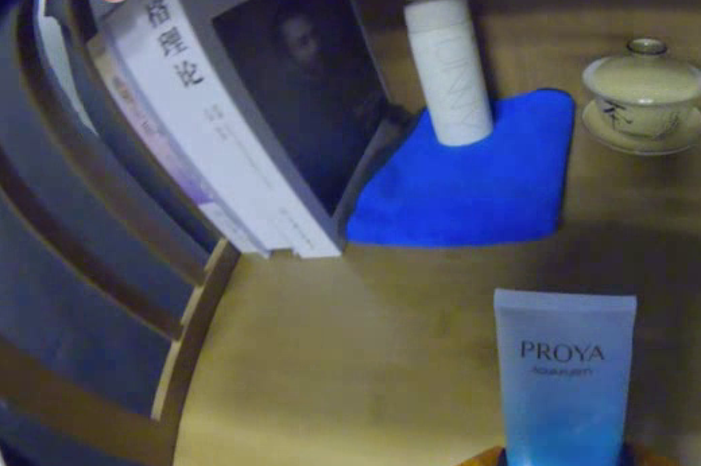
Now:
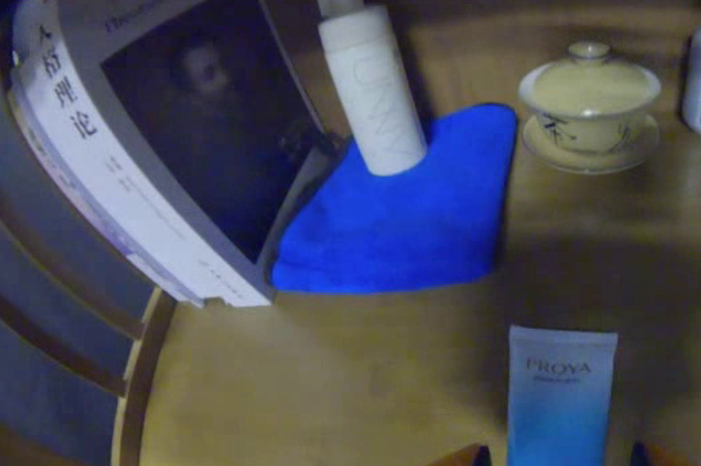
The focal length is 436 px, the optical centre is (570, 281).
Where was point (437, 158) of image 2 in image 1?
[503, 132]
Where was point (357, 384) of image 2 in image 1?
[423, 327]
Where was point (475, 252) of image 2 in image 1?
[542, 214]
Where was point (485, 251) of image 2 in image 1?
[551, 213]
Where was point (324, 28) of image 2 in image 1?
[409, 11]
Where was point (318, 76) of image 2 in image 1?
[395, 54]
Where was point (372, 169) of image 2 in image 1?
[443, 139]
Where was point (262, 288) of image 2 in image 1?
[335, 239]
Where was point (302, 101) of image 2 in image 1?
[377, 76]
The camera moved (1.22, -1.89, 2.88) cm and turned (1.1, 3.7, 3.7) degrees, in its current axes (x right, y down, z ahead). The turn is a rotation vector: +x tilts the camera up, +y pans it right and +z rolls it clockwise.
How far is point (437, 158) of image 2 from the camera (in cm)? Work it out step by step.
Match in image 1: (503, 132)
Lens distortion: too large to triangulate
Depth ≈ 26.2 cm
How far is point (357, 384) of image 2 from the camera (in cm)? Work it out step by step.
Match in image 1: (423, 327)
Lens distortion: too large to triangulate
Depth ≈ 18.4 cm
